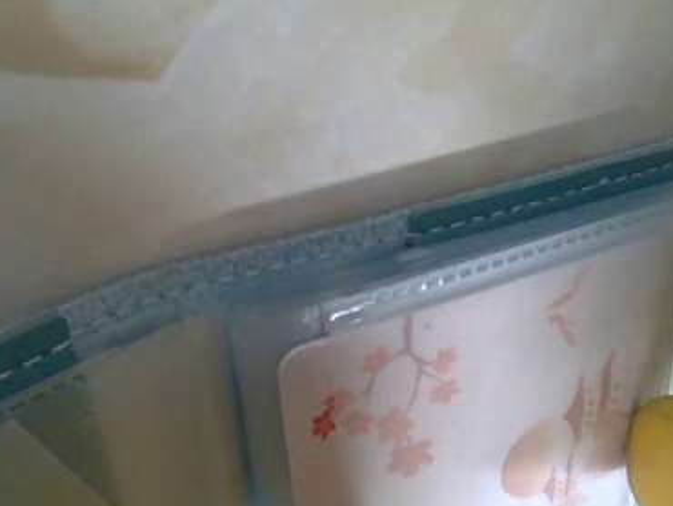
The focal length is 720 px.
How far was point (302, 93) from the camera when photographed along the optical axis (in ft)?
0.257

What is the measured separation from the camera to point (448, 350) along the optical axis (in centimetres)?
8.6

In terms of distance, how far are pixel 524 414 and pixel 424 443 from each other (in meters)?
0.016

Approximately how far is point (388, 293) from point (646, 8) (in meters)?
0.053

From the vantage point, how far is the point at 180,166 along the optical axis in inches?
2.93

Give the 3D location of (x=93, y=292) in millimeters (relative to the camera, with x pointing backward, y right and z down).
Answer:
(-74, -26, 4)

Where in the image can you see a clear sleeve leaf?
[270,428]

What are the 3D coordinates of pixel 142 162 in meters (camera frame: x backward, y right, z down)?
(-0.072, -0.020, -0.009)

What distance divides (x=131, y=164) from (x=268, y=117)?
1.5cm

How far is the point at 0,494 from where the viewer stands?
2.76 inches

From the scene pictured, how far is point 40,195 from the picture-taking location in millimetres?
68

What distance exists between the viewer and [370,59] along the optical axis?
0.265ft

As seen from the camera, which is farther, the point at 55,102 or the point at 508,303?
the point at 508,303

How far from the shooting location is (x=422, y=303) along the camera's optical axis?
8.2cm

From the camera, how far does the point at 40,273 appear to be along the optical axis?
0.232 ft

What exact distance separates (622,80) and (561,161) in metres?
0.013
